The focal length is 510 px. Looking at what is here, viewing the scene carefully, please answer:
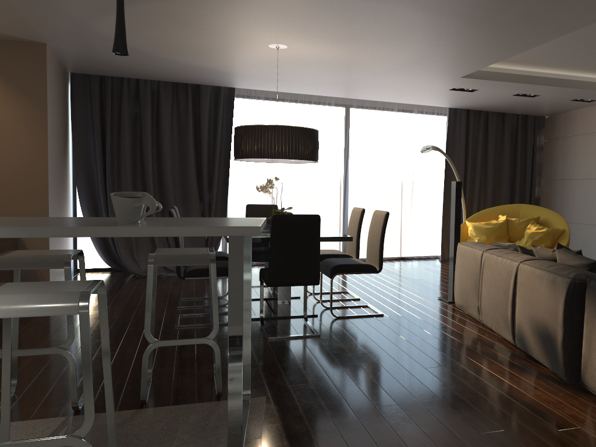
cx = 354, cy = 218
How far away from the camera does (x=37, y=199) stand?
4971mm

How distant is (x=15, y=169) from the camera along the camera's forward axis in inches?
193

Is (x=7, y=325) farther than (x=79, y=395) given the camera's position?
No

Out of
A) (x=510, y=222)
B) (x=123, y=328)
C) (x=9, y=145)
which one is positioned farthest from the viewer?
(x=510, y=222)

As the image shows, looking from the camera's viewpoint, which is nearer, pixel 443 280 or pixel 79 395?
pixel 79 395

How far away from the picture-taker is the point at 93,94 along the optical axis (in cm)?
646

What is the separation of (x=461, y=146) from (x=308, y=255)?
5166 mm

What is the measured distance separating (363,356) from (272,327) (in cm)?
101

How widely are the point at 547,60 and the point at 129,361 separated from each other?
5.27 metres

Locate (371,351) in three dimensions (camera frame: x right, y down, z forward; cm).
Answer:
(12, 96, 369)

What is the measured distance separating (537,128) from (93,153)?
23.1 feet

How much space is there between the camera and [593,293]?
114 inches

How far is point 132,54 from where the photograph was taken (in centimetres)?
526

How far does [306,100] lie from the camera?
7.78 m

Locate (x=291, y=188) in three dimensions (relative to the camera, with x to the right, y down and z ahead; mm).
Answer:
(-957, -449, 7781)

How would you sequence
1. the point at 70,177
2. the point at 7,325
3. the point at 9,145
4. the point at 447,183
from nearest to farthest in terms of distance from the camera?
1. the point at 7,325
2. the point at 9,145
3. the point at 70,177
4. the point at 447,183

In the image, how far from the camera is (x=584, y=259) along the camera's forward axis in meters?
3.43

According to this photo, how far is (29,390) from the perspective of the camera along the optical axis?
2865 mm

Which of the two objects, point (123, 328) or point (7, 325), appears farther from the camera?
point (123, 328)

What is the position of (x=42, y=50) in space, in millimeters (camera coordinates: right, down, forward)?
(-2989, -1605, 4906)

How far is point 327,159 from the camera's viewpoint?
26.1 feet

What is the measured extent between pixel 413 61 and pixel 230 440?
13.8 ft

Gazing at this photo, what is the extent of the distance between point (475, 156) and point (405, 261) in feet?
7.07
